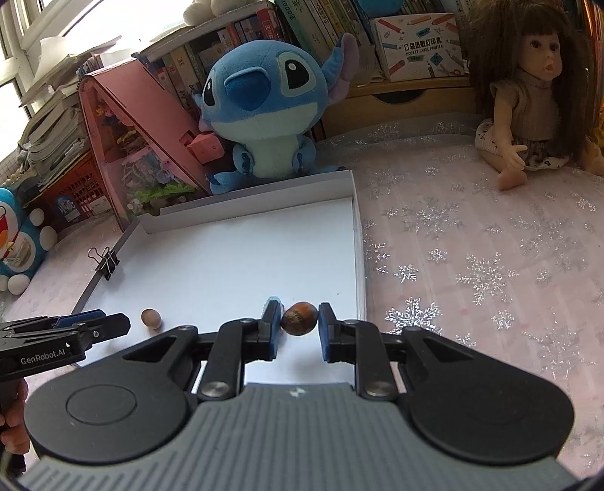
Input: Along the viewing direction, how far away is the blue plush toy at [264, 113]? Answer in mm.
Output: 258 mm
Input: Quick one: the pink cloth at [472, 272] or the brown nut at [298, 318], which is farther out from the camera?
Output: the pink cloth
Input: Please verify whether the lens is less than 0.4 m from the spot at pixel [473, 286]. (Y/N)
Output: Y
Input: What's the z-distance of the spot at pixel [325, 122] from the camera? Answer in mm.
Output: 364 mm
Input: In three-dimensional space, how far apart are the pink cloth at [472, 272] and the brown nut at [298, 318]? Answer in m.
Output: 0.142 m
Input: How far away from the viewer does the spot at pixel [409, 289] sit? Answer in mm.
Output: 194 mm
